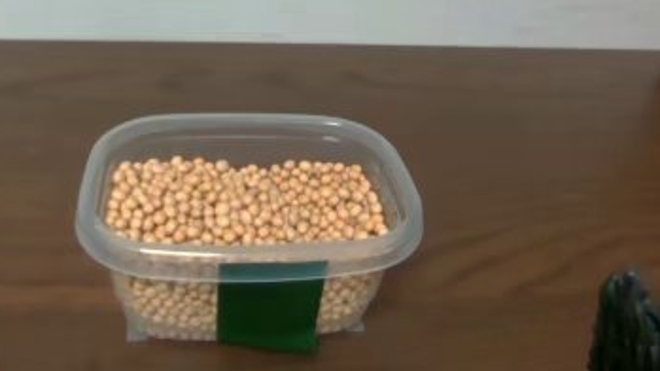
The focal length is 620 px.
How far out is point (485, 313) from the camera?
35.1cm

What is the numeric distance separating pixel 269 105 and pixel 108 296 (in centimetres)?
23.7

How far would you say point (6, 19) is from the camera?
541 mm

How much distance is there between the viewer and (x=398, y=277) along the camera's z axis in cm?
36.4

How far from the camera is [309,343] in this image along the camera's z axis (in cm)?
30.8

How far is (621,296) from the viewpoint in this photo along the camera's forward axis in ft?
0.310

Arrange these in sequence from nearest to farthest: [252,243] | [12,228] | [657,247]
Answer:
[252,243] < [12,228] < [657,247]

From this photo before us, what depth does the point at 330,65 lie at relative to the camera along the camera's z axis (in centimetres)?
58.7

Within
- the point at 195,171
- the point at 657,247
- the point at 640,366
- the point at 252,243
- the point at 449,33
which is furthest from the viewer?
the point at 449,33

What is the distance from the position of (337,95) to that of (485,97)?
0.451 feet

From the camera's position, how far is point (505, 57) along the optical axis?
65.0 cm

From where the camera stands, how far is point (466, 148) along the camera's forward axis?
1.619ft

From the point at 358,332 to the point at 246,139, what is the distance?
0.393ft

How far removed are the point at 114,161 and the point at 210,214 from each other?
61 mm

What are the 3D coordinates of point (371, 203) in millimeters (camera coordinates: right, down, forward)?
(20, 9, 320)

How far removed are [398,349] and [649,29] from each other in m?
0.561

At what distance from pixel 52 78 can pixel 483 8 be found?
1.414 ft

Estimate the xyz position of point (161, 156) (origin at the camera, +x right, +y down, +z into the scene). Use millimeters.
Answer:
(-92, -16, 329)

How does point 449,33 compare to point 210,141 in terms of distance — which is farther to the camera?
point 449,33

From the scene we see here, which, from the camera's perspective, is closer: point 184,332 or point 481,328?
point 184,332

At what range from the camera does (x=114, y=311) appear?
314 mm

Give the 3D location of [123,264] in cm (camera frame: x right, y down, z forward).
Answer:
(-8.7, 3.3, 25.3)
